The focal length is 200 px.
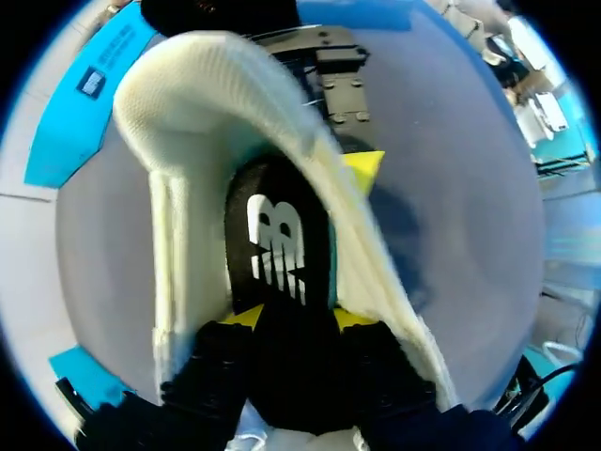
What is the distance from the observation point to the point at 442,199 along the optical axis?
0.128 metres

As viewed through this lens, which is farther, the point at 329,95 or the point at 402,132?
the point at 402,132

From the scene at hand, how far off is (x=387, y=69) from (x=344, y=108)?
0.438 feet

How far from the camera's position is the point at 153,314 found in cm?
15.0

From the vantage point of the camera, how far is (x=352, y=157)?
0.081 m

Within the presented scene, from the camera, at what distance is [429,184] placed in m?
0.129

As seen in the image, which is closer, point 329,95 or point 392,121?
point 329,95

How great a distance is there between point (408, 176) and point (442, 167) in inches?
1.50

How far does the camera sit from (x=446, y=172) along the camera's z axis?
0.128 m

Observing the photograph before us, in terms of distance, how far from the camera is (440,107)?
0.129 m

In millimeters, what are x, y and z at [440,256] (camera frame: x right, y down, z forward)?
(112, 21, 127)

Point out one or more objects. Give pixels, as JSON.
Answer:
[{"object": "insole", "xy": [277, 235]}]

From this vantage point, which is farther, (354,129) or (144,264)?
(144,264)

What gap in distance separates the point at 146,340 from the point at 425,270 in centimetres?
29.0

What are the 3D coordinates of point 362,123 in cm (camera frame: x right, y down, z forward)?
(3.0, -5.0, 8.0)

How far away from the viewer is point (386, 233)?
132 millimetres

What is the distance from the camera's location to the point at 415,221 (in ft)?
0.427
